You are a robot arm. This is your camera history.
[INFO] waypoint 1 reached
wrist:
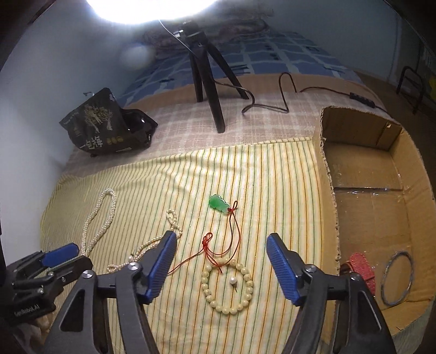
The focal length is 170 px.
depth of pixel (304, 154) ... 212 mm
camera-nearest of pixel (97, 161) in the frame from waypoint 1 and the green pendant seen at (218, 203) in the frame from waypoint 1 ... The green pendant seen at (218, 203) in the frame from waypoint 1
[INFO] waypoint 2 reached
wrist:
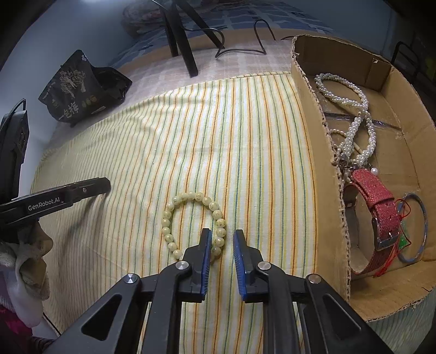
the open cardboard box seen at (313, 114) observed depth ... 93 mm
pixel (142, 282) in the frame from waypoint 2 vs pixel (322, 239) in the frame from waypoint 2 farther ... Pixel (322, 239) in the frame from waypoint 2
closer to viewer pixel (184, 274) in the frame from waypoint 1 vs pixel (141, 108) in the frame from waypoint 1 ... Pixel (184, 274) in the frame from waypoint 1
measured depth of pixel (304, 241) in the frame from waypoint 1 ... 160 mm
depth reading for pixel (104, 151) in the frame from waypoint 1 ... 314 mm
